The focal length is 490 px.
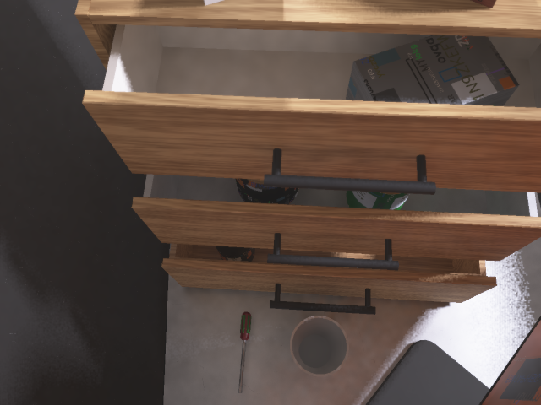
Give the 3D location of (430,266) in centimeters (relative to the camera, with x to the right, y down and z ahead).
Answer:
(25.2, 10.0, 77.1)

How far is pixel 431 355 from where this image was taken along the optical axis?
72.7 cm

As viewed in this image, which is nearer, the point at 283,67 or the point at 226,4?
the point at 226,4

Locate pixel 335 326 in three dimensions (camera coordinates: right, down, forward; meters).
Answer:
(0.088, 0.169, 0.664)

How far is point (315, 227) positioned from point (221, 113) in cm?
20.1

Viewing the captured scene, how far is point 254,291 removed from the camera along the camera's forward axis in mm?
778

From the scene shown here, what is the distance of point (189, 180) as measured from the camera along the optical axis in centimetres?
67.1

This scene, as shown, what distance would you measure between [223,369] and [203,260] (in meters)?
0.198

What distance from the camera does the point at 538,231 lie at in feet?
1.655

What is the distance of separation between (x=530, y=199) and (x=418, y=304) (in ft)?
0.945

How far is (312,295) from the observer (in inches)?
30.44

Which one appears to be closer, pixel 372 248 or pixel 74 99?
pixel 372 248

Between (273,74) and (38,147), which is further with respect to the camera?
(38,147)

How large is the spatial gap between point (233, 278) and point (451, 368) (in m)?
0.348

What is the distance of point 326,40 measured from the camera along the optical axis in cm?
53.9

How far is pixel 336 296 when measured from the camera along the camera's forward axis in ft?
2.532

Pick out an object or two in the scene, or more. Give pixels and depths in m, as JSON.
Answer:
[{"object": "screwdriver", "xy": [244, 338], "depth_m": 0.740}]

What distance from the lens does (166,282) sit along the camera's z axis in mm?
1296
